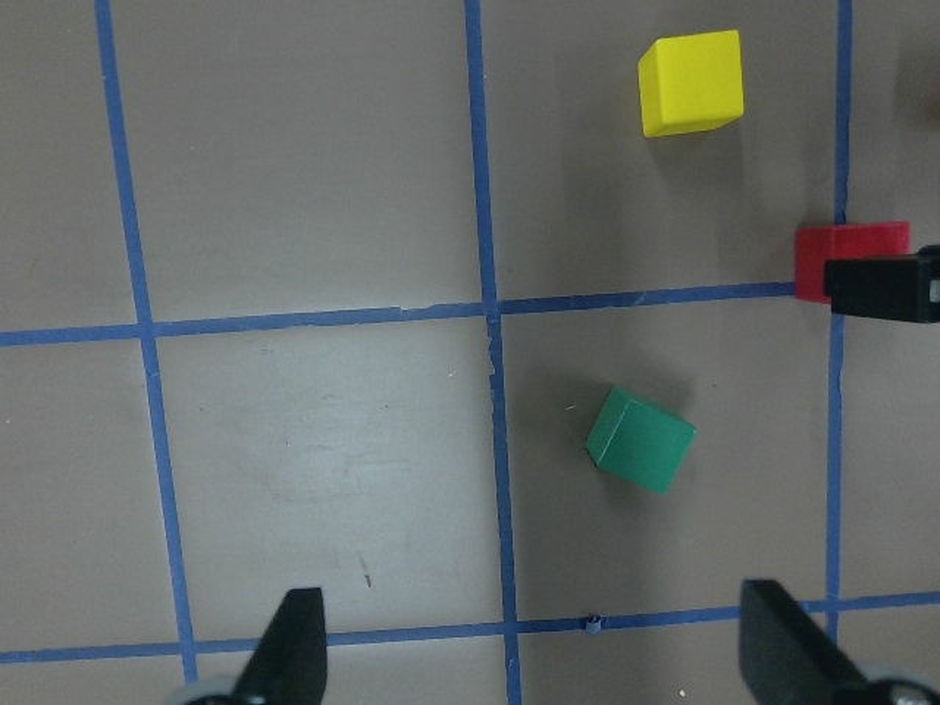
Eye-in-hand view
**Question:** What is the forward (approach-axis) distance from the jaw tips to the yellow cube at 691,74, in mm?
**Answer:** 266 mm

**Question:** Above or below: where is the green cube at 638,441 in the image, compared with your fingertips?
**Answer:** above

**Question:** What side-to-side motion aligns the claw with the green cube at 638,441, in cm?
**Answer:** right by 9.3 cm

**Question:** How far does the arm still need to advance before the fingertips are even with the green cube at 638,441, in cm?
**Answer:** 27.5 cm

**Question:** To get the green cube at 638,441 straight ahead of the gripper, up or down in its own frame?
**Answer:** down

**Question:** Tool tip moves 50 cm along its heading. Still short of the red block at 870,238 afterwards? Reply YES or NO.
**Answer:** NO

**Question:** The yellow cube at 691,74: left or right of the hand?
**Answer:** right

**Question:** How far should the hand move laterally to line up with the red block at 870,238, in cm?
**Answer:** right by 23.2 cm

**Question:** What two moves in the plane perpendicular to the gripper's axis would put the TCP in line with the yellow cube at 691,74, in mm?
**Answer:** right by 117 mm and up by 198 mm

